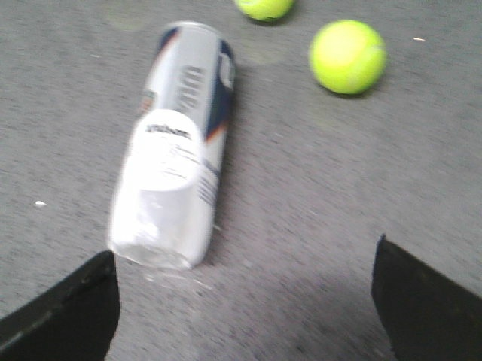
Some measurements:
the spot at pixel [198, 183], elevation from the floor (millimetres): 55
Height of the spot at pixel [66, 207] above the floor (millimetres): 0
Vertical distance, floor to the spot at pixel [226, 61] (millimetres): 51
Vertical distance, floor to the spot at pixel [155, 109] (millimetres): 71
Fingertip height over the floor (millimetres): 178
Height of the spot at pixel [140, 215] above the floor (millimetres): 66
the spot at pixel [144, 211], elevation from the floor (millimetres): 66
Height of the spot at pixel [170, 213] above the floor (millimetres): 62
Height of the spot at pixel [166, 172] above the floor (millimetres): 69
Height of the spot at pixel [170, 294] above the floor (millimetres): 0
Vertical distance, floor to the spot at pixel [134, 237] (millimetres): 61
